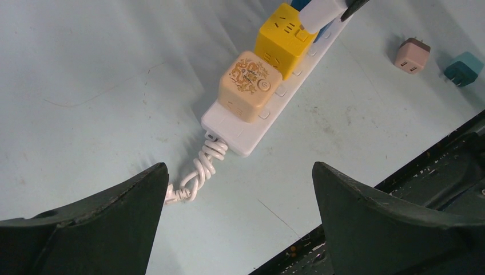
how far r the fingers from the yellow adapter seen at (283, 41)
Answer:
199 mm
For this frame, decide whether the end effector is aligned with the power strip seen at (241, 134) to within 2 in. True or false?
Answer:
false
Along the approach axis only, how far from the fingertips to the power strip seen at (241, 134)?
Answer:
125 mm
